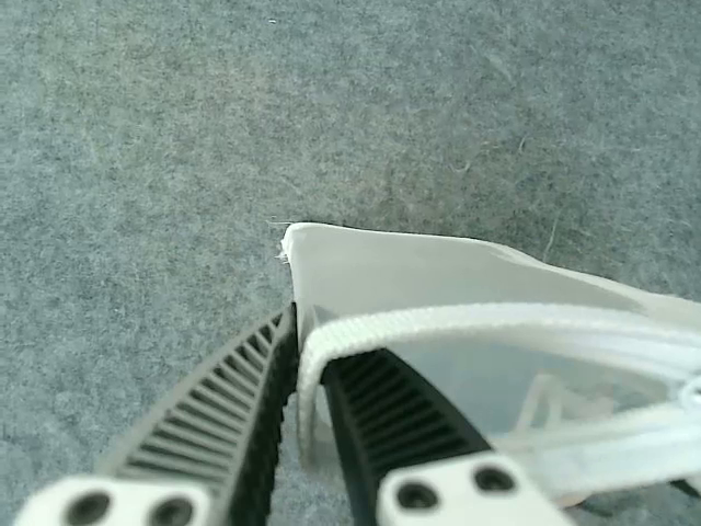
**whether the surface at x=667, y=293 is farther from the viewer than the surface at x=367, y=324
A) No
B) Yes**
B

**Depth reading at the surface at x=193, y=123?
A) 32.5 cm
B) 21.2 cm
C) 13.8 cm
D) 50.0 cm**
A

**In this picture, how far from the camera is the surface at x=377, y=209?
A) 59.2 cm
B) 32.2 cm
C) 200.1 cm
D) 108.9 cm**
B

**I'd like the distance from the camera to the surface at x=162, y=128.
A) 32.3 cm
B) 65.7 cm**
A

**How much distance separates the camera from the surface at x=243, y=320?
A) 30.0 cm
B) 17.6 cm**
A

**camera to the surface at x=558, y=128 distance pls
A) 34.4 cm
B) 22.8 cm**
A

